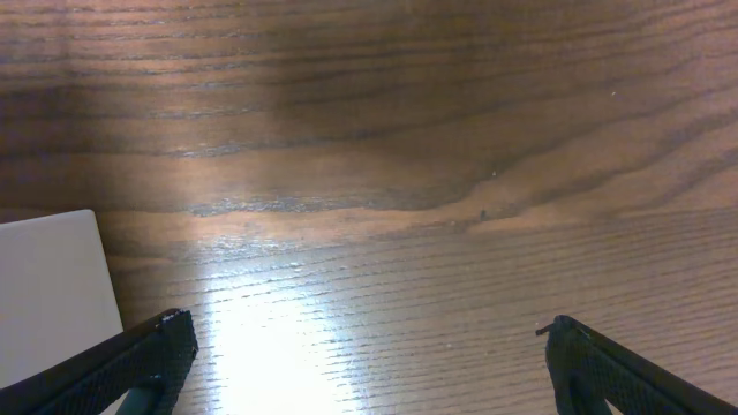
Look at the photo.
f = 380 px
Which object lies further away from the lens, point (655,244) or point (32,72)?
Point (655,244)
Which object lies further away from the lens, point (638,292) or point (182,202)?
Point (638,292)
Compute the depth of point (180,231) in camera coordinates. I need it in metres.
0.168 m
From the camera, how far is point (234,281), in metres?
0.172 m
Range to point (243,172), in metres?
0.168 m
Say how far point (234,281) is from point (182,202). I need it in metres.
0.043 m
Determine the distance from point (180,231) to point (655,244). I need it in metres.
0.233 m
